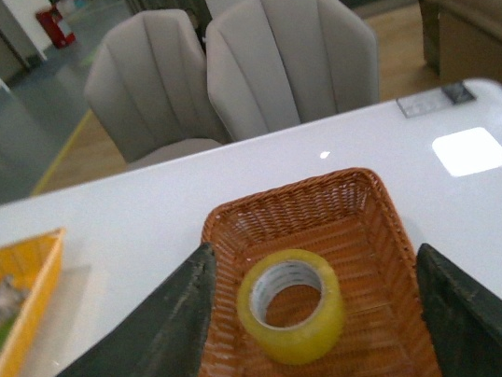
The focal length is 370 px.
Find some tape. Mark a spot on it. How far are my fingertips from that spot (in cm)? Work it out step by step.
Where the fingertips would meet: at (311, 252), depth ≈ 10.0 cm
Tape: at (299, 342), depth ≈ 35.7 cm
Forward = object depth - fingertip depth = 35.7 - 10.0 = 25.7 cm
Right of the fingertips ≈ 0.9 cm
Down from the fingertips ≈ 14.5 cm
Total distance = √(forward² + right² + down²) = √(25.7² + 0.9² + 14.5²) = 29.5 cm
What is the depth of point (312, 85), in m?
1.098
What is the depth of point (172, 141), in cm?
145.0
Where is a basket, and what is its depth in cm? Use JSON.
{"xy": [337, 216], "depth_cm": 51.6}
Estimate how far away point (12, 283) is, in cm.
57.8
